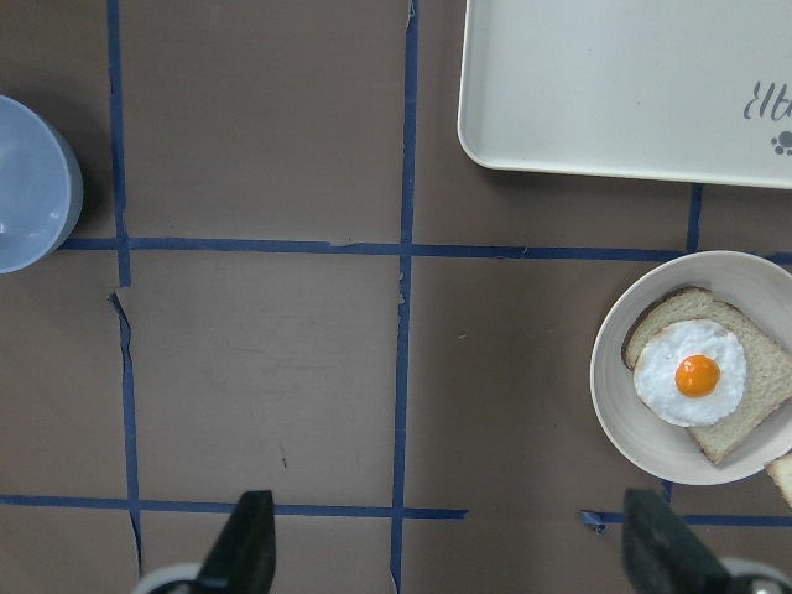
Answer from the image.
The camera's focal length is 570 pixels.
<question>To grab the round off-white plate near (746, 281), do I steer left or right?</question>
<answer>I'd say right.</answer>
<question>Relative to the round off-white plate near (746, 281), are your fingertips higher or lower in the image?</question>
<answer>In the image, the fingertips appear lower than the round off-white plate near (746, 281).</answer>
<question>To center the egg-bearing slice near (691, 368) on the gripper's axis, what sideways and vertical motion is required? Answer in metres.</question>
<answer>In the gripper frame, pointing the fingers straight at the egg-bearing slice near (691, 368) calls for a shift of 0.22 metres to the right and 0.03 metres down.</answer>
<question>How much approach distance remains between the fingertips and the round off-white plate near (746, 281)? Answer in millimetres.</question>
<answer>The round off-white plate near (746, 281) is 322 millimetres ahead.</answer>
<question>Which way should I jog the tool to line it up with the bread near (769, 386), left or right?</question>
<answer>Right!</answer>
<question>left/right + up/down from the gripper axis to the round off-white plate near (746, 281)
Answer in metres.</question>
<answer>To center the round off-white plate near (746, 281) on the tool axis, the gripper moves 0.27 metres to the right and 0.04 metres up.</answer>
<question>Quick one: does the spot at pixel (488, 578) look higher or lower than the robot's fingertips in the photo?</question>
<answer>The spot at pixel (488, 578) is lower in the photo.</answer>
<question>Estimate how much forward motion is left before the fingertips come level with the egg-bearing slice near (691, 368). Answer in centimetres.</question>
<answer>Something like 30 centimetres.</answer>
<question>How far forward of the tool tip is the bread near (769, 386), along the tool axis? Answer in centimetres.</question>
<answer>32 centimetres forward.</answer>
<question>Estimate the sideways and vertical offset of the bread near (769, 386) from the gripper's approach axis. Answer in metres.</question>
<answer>The in-plane displacement from the gripper axis to the bread near (769, 386) amounts to 0.29 metres to the right and 0.05 metres down.</answer>
